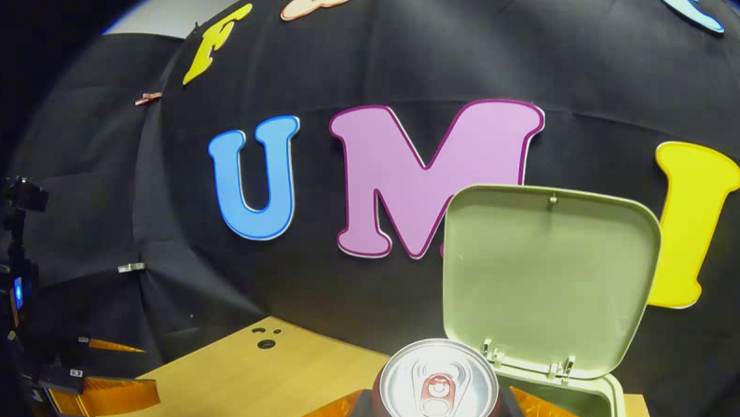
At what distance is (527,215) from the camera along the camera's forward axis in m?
0.219

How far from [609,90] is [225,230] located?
884mm

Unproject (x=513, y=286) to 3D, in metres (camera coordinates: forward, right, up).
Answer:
(0.232, 0.127, -0.076)

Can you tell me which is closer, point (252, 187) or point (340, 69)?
point (340, 69)

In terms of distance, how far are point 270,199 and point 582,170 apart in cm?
57.7

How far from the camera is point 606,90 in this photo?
0.282 meters

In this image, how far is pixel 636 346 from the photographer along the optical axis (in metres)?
0.299

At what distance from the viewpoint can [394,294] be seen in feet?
1.796

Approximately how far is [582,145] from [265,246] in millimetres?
689

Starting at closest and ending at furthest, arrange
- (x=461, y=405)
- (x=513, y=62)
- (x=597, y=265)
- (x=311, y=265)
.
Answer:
1. (x=461, y=405)
2. (x=597, y=265)
3. (x=513, y=62)
4. (x=311, y=265)

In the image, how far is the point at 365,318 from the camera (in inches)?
24.41

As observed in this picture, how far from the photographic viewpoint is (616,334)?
0.537 ft

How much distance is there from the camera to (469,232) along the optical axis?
25.7 cm

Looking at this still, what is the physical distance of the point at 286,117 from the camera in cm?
57.2

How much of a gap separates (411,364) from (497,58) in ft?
1.469

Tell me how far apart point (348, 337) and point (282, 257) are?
280 millimetres

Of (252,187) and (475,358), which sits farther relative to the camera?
(252,187)

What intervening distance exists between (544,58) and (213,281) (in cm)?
104.5

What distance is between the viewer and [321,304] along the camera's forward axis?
0.682m

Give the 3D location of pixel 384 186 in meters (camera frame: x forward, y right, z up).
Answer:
(0.494, 0.023, 0.042)

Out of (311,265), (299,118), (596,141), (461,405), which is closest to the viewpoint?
(461,405)

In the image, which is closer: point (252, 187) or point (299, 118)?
point (299, 118)

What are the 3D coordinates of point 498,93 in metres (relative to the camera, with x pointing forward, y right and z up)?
(0.371, 0.167, 0.196)
